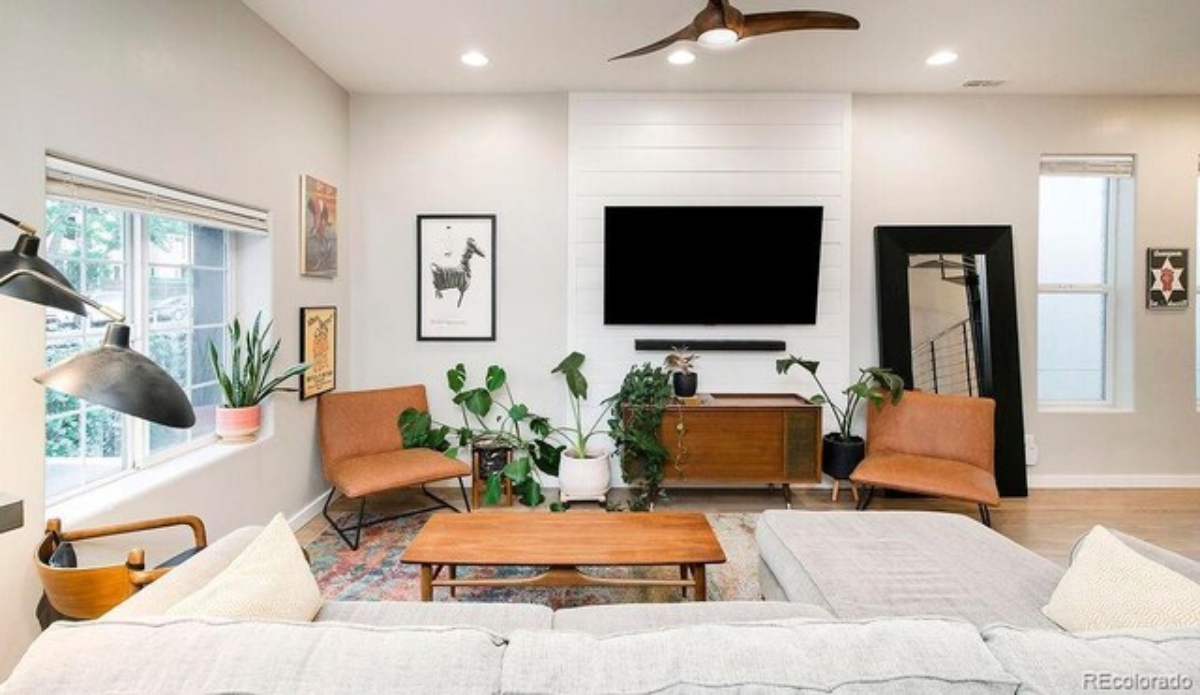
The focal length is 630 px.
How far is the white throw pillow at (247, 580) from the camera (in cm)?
145.6
